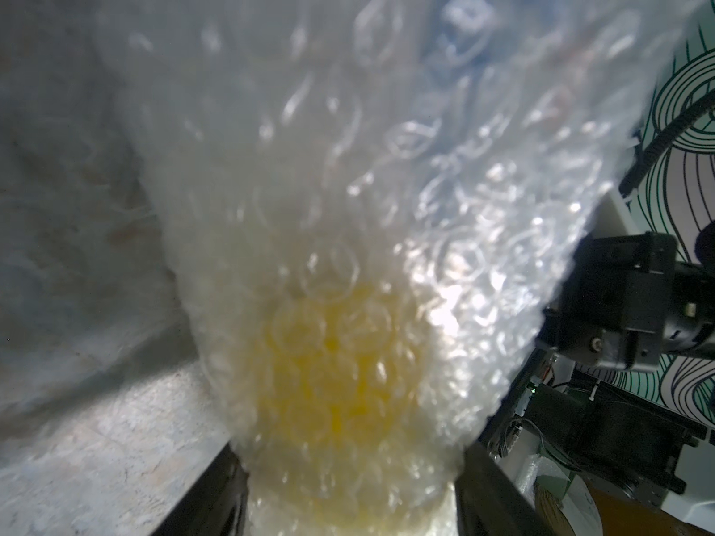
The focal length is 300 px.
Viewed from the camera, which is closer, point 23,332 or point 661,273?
point 23,332

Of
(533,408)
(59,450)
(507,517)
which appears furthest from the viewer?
(533,408)

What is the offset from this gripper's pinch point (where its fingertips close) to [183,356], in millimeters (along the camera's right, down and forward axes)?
(-58, -23, 9)

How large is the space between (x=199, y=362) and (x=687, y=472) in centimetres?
42.6

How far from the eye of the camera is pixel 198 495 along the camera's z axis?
6.7 centimetres

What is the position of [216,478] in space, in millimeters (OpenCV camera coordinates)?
(-35, 49, 72)

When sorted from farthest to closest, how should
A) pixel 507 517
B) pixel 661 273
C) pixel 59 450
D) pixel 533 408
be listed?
pixel 533 408
pixel 661 273
pixel 59 450
pixel 507 517

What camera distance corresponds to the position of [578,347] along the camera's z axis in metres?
0.168

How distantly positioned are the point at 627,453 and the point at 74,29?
48.0 cm

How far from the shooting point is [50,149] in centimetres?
7.0

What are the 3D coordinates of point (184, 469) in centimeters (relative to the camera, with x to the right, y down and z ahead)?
(-6.8, 7.4, 11.5)

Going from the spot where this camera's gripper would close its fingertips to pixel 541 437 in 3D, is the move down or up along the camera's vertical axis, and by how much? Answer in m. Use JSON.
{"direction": "down", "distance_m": 0.148}

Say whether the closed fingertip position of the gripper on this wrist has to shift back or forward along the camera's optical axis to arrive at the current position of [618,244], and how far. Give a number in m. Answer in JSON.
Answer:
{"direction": "forward", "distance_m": 0.070}

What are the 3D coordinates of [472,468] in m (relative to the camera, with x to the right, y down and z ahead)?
(0.030, 0.049, 0.078)

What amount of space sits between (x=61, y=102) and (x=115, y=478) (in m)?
0.109

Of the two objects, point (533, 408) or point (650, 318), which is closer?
point (650, 318)

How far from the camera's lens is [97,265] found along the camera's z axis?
81 mm

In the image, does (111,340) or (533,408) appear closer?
(111,340)

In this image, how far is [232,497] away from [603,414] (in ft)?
1.390

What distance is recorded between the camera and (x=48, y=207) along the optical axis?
0.072m

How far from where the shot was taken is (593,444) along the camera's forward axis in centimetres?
33.5

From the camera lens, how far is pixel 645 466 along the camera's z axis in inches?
11.83

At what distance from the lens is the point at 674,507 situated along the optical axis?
0.912ft

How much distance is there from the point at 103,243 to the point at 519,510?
4.70 inches

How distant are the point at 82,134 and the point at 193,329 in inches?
2.38

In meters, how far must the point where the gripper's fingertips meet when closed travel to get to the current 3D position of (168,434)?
0.068

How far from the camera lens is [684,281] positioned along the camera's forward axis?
0.151 m
